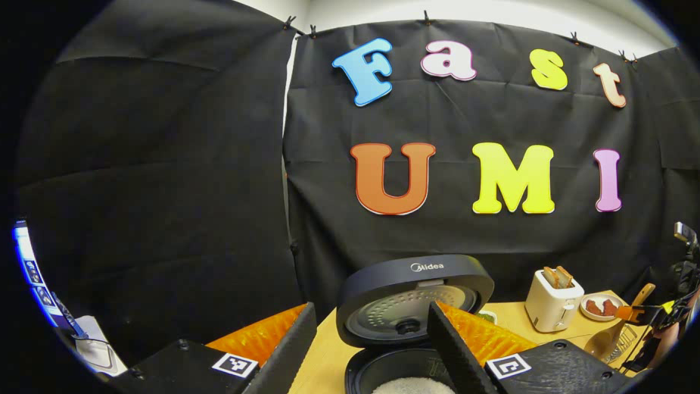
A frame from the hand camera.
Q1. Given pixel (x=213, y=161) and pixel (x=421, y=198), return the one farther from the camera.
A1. Pixel (x=421, y=198).

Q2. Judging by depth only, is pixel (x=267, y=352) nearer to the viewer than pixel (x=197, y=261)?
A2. Yes.

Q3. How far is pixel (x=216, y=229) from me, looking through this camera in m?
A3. Approx. 0.713 m.

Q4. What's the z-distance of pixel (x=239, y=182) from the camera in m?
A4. Approx. 0.784 m.

